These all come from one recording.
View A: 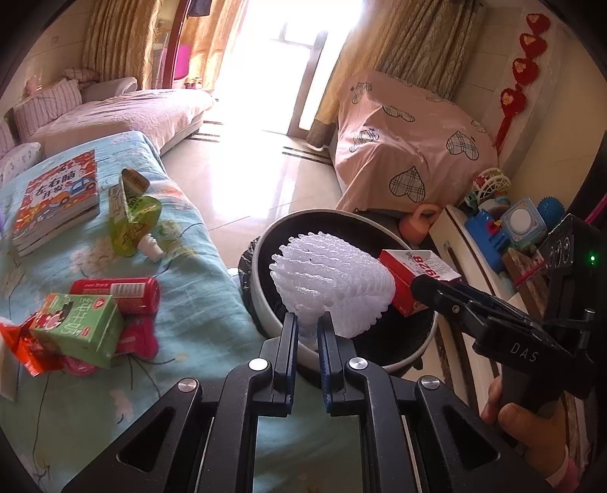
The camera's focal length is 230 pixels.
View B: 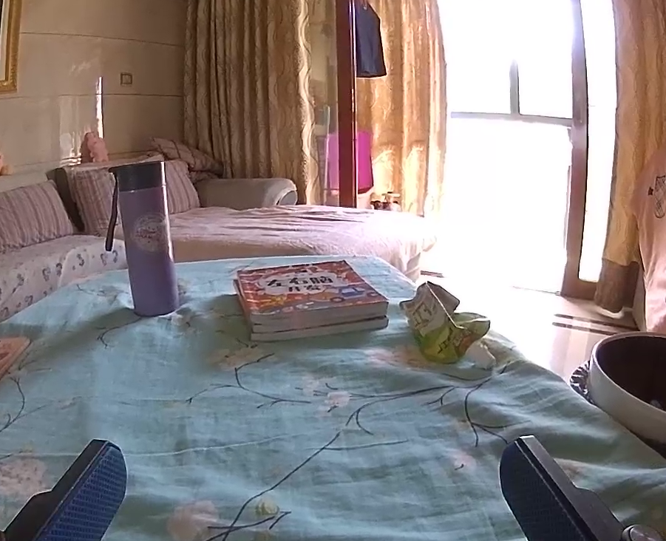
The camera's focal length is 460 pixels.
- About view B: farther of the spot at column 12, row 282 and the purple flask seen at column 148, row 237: the spot at column 12, row 282
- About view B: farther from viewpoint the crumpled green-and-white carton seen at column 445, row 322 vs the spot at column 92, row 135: the spot at column 92, row 135
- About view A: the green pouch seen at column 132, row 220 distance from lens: 191 millimeters
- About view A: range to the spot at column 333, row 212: 292 millimeters
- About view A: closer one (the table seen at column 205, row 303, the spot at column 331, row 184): the table seen at column 205, row 303
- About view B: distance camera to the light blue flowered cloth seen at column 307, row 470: 275 millimeters
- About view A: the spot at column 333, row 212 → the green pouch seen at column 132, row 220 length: 238 millimeters
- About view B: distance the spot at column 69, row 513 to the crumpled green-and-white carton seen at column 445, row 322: 423 millimeters
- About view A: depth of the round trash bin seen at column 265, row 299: 181 millimeters
